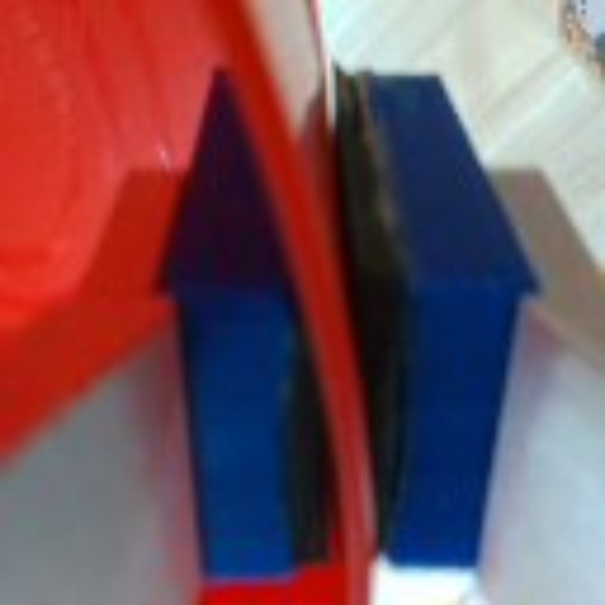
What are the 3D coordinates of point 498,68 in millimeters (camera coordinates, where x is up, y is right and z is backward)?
(79, 88, -265)

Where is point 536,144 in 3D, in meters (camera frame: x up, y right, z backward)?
(0.057, 0.113, -0.284)

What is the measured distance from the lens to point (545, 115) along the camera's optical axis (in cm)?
27.8

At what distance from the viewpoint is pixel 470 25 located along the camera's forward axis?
0.26 meters

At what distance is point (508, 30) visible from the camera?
25.8 cm

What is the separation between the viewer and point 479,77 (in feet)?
0.87

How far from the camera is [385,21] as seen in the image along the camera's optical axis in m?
0.25

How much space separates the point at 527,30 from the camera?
0.851 feet

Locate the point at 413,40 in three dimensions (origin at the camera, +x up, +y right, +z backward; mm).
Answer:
(85, 48, -255)

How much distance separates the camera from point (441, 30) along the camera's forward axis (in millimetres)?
255

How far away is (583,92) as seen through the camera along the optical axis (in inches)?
10.93

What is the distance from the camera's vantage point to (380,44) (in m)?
0.25
